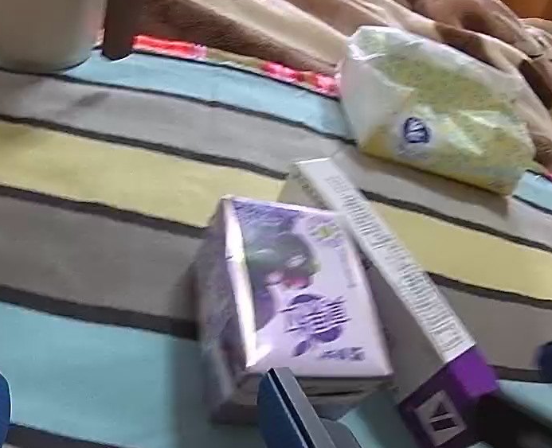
- What's the range from the camera to point (396, 161), in m?
- 0.300 m
- What's the range from the camera to point (365, 186), in m?
- 0.273 m
- What's the range from the camera to point (155, 96), in m?
- 0.266 m
- What's the range from the camera to point (244, 68), in m?
- 0.326 m
- What's the range from the camera to point (132, 114), in m?
- 0.248 m
